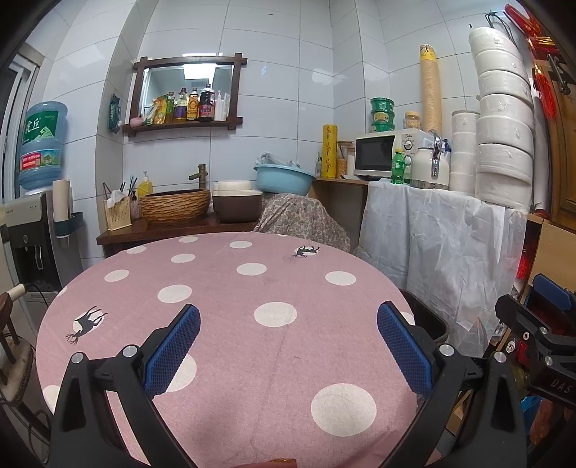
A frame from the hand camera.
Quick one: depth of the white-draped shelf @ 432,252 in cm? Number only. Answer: 64.3
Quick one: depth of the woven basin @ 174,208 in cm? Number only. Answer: 88.3
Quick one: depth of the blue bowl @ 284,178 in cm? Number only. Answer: 108.4
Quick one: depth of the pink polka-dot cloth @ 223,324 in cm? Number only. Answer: 31.0
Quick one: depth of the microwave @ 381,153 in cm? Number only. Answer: 99.6
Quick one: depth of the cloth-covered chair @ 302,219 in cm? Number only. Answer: 107.9
